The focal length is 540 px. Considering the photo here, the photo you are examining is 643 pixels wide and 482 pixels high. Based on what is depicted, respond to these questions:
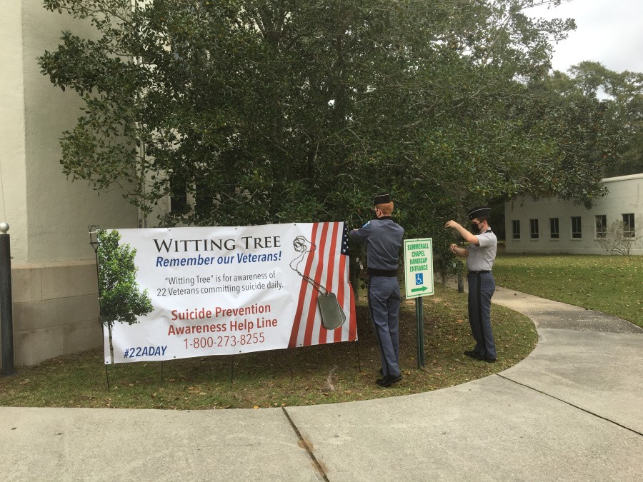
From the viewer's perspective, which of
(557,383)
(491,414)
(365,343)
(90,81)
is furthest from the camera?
(365,343)

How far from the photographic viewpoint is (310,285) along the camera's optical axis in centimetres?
602

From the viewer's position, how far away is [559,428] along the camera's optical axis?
14.0 feet

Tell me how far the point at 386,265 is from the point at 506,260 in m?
26.2

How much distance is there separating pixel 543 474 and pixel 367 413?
1597 mm

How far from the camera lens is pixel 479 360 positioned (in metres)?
6.64

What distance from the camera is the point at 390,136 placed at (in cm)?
664

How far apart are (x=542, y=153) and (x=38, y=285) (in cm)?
660

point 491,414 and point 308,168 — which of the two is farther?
point 308,168

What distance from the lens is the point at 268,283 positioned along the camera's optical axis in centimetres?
588

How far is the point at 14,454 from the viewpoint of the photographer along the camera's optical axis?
12.6 ft

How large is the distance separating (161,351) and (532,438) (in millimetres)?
3584

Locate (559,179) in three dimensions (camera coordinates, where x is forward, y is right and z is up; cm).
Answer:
(1030, 458, 118)

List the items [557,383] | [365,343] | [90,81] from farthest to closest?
[365,343], [90,81], [557,383]

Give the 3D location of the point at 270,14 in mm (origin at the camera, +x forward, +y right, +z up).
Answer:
(6566, -627, 2779)

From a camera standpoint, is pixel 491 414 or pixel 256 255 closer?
pixel 491 414

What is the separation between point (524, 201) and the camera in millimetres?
38812

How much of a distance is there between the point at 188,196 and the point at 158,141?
104 inches

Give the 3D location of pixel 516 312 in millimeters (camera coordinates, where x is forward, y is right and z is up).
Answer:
(10492, 3817, -1401)

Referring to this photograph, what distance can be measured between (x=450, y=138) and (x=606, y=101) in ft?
77.5

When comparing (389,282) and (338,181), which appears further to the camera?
(338,181)

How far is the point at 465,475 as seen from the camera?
3533mm

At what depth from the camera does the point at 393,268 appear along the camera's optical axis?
18.6ft
